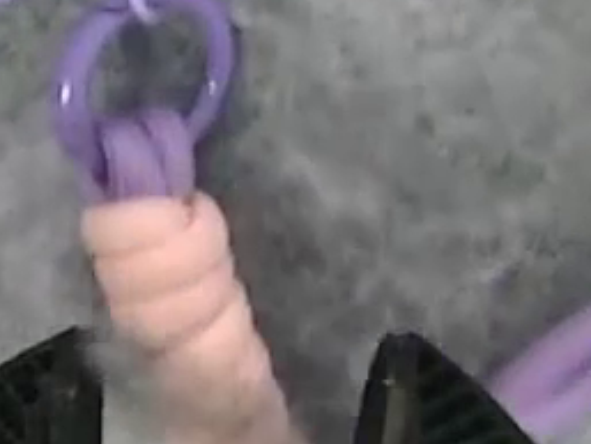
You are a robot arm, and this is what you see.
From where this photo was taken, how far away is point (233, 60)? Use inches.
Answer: 4.5
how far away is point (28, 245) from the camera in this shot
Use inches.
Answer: 4.7
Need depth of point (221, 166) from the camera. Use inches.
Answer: 4.7
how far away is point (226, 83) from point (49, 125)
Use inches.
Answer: 0.8
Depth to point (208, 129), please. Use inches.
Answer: 4.6
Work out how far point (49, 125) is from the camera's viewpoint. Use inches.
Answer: 4.5
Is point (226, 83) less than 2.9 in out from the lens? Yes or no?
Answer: no
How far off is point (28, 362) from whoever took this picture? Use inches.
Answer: 4.6
